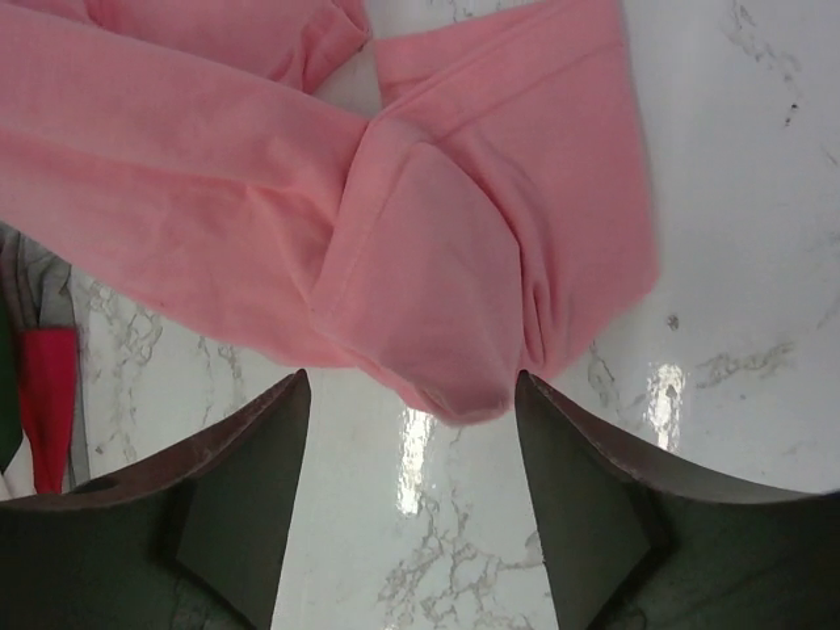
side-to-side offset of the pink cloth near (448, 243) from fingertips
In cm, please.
1.5 centimetres to the right, more or less.
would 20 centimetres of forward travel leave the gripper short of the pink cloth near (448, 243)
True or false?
false
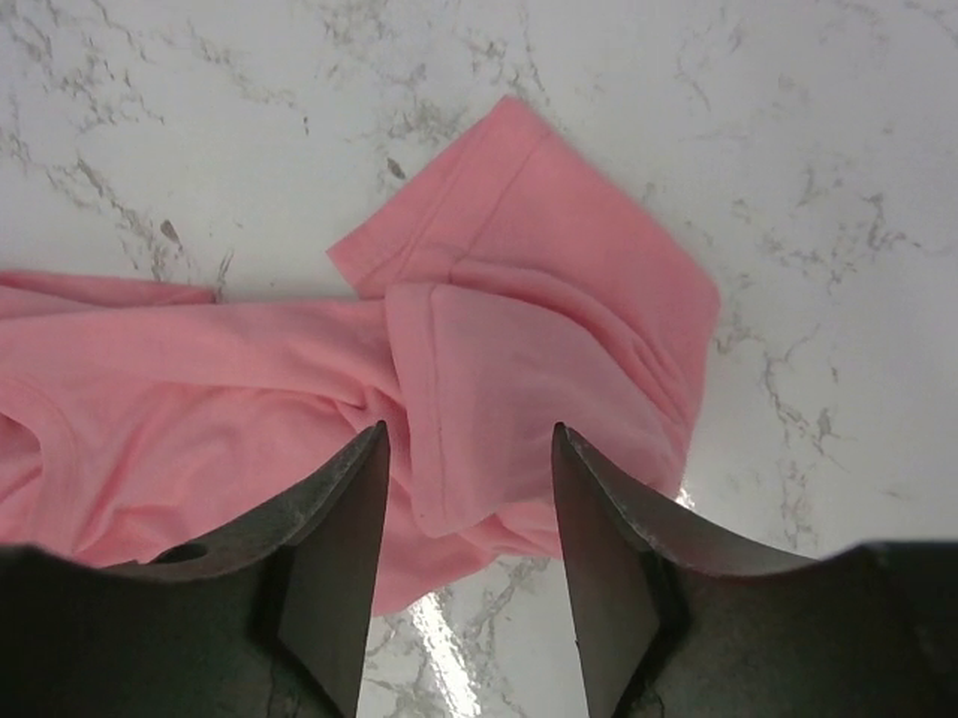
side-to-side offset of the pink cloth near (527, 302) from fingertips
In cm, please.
2.6 centimetres to the right, more or less.
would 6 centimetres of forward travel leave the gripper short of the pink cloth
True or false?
true
